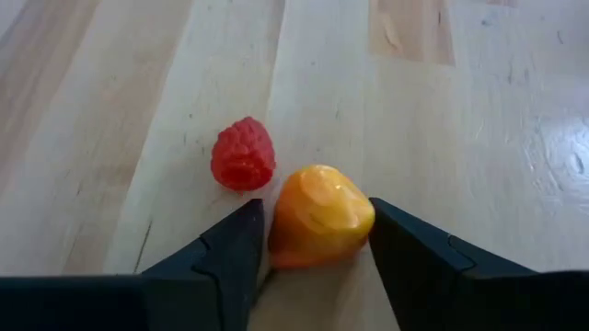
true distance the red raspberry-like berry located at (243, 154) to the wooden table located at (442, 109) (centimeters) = 9
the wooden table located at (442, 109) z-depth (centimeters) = 14
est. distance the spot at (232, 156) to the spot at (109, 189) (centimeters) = 5
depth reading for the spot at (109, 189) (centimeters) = 11
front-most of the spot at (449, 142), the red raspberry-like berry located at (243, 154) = red raspberry-like berry located at (243, 154)
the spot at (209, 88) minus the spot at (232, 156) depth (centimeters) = 3
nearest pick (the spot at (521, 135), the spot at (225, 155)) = spot at (225, 155)
